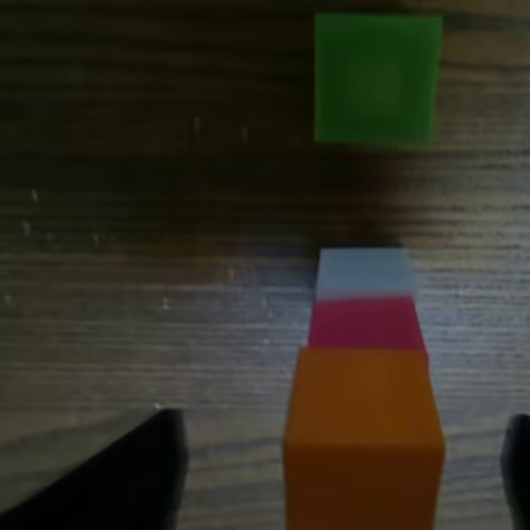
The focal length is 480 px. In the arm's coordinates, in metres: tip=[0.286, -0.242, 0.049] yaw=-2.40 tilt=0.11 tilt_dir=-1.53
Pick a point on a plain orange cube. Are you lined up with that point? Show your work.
Plain orange cube: pixel (364, 436)
Spot straight below the gripper: (339, 442)
Gap right in the picture ≈ 0.003 m
Gap up in the picture ≈ 0.017 m
Picture right, in the arm's axes = (cos(yaw), sin(yaw)) = (cos(-2.40), sin(-2.40)) = (-0.737, -0.675)
Picture up, in the arm's axes = (-sin(yaw), cos(yaw)) = (0.675, -0.737)
Move = gap right · picture right + gap up · picture up = 0.003 · (-0.737, -0.675) + 0.017 · (0.675, -0.737) = (0.009, -0.015) m
Target = tip + move = (0.286, -0.242) + (0.009, -0.015) = (0.295, -0.257) m
Distance to move = √(0.009² + (-0.015)²) = 0.017 m
Lined up (within 0.02 m)? 0.017 < 0.02, so yes
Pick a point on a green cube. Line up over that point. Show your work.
Green cube: pixel (376, 49)
Spot straight below the gripper: (339, 442)
Gap right in the picture ≈ 0.008 m
Gap up in the picture ≈ 0.074 m
Picture right, in the arm's axes = (cos(yaw), sin(yaw)) = (cos(-2.40), sin(-2.40)) = (-0.737, -0.675)
Picture up, in the arm's axes = (-sin(yaw), cos(yaw)) = (0.675, -0.737)
Move = gap right · picture right + gap up · picture up = 0.008 · (-0.737, -0.675) + 0.074 · (0.675, -0.737) = (0.044, -0.060) m
Target = tip + move = (0.286, -0.242) + (0.044, -0.060) = (0.330, -0.302) m
Distance to move = √(0.044² + (-0.060)²) = 0.074 m
Lined up already (within 0.02 m)? 0.074 ≥ 0.02, so no
